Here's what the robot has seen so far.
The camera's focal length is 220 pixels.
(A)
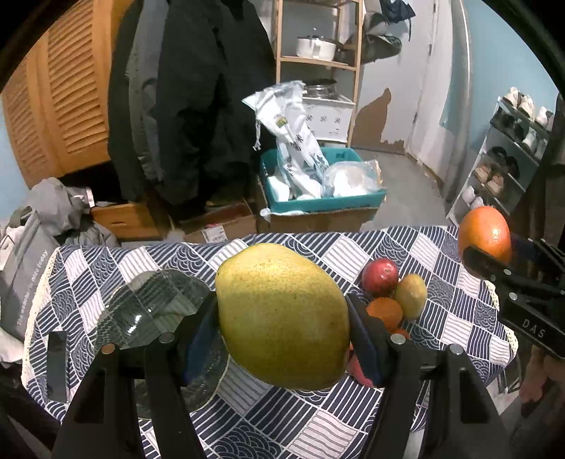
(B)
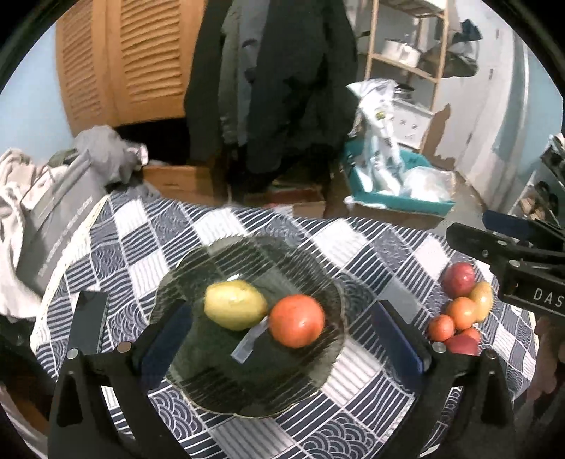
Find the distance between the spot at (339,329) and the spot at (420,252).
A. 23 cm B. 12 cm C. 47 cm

A

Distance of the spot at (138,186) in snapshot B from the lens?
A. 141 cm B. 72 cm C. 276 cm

B

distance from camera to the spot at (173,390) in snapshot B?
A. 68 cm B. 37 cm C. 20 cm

C

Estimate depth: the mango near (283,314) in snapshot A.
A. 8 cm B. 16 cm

A

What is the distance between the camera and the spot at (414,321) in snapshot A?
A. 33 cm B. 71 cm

A

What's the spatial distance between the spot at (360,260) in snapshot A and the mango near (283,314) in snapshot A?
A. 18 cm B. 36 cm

B

